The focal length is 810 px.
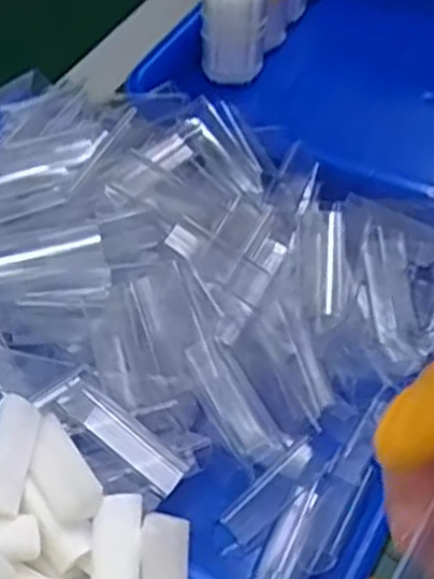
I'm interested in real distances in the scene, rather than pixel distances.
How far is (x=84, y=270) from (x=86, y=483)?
0.107m

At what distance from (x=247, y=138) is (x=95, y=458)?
0.201m

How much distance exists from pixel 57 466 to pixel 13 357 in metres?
0.076

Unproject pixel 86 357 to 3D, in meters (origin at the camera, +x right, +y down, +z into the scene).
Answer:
(-0.059, 0.031, 0.367)

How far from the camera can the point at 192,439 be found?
1.188ft

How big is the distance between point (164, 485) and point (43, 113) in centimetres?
23.7

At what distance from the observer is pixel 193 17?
556 millimetres

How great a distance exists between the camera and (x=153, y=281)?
368 millimetres

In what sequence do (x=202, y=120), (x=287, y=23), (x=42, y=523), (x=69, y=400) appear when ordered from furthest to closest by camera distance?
(x=287, y=23)
(x=202, y=120)
(x=69, y=400)
(x=42, y=523)

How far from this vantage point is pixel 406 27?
2.196 ft

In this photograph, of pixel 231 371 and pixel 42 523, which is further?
pixel 231 371

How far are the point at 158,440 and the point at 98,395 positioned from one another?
0.111 ft

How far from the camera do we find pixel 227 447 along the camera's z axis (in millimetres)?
370

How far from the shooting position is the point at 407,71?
67.8cm

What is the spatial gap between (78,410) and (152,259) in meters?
0.075

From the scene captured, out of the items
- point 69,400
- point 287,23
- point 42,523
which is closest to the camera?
point 42,523

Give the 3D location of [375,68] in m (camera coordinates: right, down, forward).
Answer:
(0.120, -0.168, 0.676)

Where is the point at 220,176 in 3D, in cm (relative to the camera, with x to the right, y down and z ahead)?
(0.1, -5.6, 43.0)

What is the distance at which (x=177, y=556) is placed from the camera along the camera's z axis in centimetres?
30.5

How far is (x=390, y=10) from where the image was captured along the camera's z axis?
2.186 feet

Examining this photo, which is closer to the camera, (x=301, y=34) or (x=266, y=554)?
(x=266, y=554)

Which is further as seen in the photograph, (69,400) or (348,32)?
(348,32)

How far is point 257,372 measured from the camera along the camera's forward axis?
0.375m
